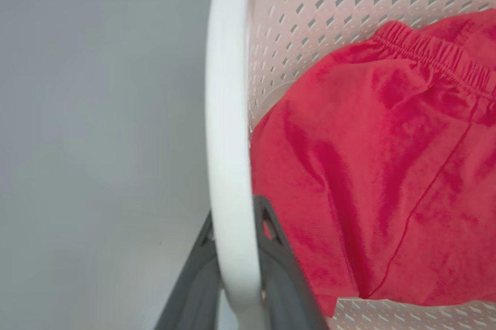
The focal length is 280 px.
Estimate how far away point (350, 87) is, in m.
0.160
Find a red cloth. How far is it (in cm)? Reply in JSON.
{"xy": [425, 162], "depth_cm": 15.7}
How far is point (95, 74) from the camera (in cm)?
35.7
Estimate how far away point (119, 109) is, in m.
0.356
